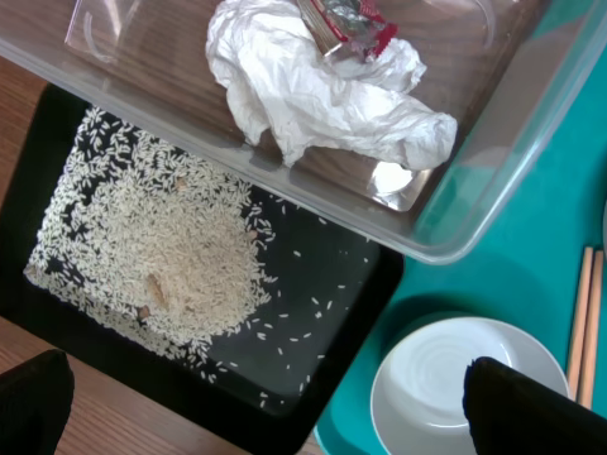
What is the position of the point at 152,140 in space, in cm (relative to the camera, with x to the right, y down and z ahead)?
(-11.5, -6.5, 30.2)

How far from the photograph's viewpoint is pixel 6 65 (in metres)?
0.303

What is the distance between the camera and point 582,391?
0.304 m

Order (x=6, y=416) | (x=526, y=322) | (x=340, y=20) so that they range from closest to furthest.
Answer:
(x=6, y=416), (x=340, y=20), (x=526, y=322)

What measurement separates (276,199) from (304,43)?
0.360 ft

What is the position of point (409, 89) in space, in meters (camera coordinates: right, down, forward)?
(0.070, -0.092, 0.280)

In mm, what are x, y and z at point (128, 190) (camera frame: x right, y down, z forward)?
(-137, -29, 309)

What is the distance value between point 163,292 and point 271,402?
0.124 meters

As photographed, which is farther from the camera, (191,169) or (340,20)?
(191,169)

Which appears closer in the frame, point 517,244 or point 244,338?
point 517,244

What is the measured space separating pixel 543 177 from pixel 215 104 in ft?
0.767

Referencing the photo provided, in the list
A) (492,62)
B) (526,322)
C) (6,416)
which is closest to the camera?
(6,416)

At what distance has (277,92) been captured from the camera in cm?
24.5

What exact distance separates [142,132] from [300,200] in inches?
6.32

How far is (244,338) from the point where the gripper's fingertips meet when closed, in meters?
0.237

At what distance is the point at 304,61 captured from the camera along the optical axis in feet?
0.782

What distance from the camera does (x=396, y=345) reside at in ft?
0.901

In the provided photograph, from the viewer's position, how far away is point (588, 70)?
19.2 centimetres

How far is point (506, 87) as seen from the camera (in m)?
0.262

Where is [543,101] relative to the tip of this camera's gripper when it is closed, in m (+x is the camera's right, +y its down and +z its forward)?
(0.119, -0.092, 0.103)

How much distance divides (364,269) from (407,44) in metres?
0.157

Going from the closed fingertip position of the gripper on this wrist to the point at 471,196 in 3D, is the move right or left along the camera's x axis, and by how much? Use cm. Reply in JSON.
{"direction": "right", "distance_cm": 9.7}

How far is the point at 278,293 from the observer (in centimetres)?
31.4

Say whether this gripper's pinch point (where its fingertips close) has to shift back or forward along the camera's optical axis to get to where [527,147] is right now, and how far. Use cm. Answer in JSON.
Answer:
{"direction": "forward", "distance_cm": 10.3}

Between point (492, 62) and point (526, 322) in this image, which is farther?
point (526, 322)

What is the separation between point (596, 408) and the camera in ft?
1.019

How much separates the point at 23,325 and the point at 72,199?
0.105 m
